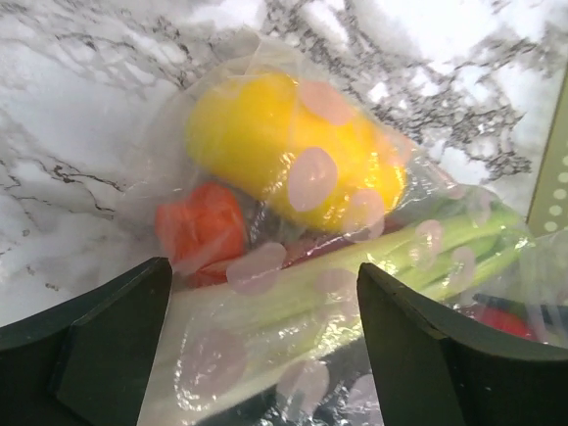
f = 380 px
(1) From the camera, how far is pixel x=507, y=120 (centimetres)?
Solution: roughly 31.8 centimeters
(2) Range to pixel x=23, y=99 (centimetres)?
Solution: roughly 15.5 centimeters
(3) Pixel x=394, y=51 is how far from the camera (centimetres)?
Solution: roughly 24.4 centimeters
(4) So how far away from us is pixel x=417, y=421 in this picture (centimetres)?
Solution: roughly 8.4 centimeters
